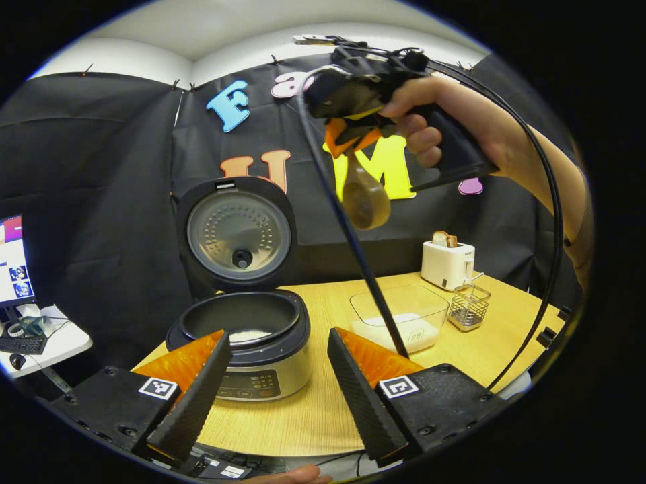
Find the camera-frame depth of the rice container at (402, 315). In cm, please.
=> The depth is 45.4 centimetres.
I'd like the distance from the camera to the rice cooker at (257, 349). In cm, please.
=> Maybe 20.7 centimetres.
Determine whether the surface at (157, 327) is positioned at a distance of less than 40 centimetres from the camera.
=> no
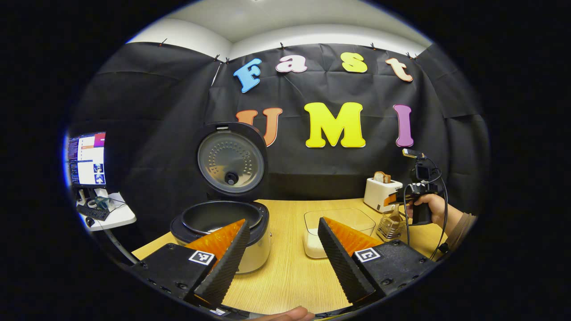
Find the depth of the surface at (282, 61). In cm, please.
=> The depth is 75.6 centimetres.
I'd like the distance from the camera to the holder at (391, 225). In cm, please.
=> Maybe 28.4 centimetres.
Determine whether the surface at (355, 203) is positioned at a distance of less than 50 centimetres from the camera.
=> no
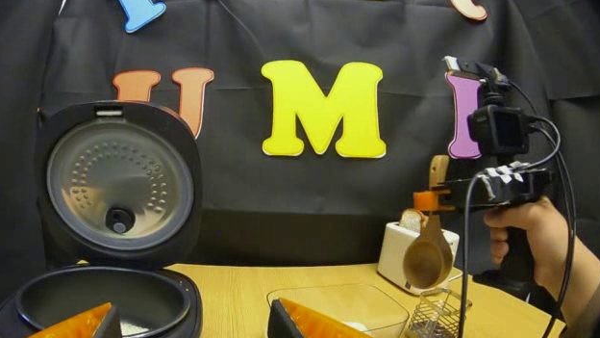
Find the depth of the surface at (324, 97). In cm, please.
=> The depth is 78.4 centimetres.
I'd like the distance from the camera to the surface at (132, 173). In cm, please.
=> Maybe 31.3 centimetres.
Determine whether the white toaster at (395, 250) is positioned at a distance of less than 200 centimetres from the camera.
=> yes
